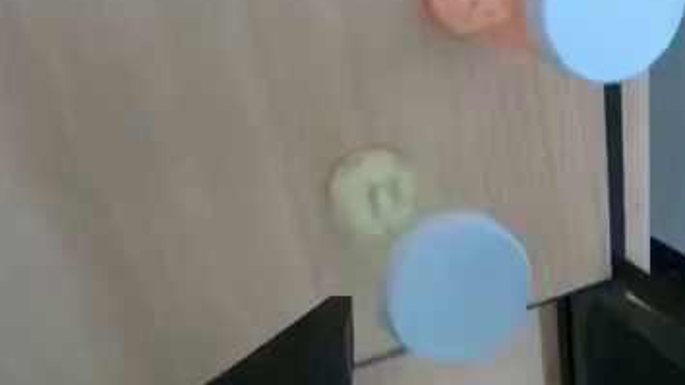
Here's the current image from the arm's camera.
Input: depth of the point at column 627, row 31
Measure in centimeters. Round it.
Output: ~9 centimeters.
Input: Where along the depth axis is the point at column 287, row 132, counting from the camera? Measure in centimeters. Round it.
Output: ~15 centimeters.
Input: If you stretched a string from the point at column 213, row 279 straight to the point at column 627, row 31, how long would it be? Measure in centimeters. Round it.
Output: ~11 centimeters.
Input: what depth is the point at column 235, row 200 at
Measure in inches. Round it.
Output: ~6 inches.
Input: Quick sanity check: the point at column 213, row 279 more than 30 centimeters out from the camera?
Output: No.
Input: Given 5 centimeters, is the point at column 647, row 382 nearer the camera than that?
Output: No.
